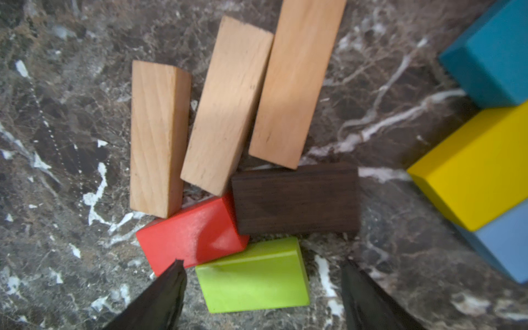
Q1. How much distance separates the camera from the red block near [191, 233]? A rough figure will do. Say it as you would aloud.
A1. one hundred two millimetres

Q2. What's the red block near [191, 233]'s width? A rough figure will do. Say it as you would aloud.
A2. thirty-one millimetres

Q3. Longest visible extent of the lime-green block near [253, 277]? A rough figure will do. Say it as you would aloud.
A3. sixty millimetres

Q4. What is the depth value of the dark-brown block near [297, 198]? A rough figure will do. Say it as you would aloud.
A4. eighty-nine millimetres

